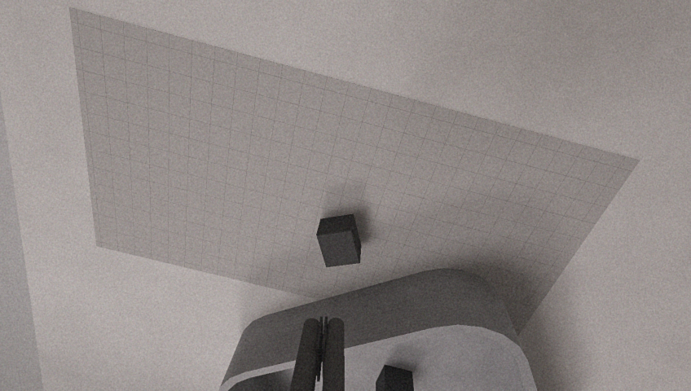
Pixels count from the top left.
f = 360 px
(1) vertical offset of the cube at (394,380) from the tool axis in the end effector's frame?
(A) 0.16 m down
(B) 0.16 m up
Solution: A
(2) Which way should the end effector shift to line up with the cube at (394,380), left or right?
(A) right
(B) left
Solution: A
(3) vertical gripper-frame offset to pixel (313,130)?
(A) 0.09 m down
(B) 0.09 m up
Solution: B
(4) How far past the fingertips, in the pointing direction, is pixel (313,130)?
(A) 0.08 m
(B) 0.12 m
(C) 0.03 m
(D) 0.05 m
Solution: B
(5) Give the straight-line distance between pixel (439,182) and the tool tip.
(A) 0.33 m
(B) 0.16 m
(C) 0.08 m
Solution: B
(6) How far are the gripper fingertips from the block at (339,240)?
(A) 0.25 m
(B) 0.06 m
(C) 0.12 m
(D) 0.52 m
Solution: C
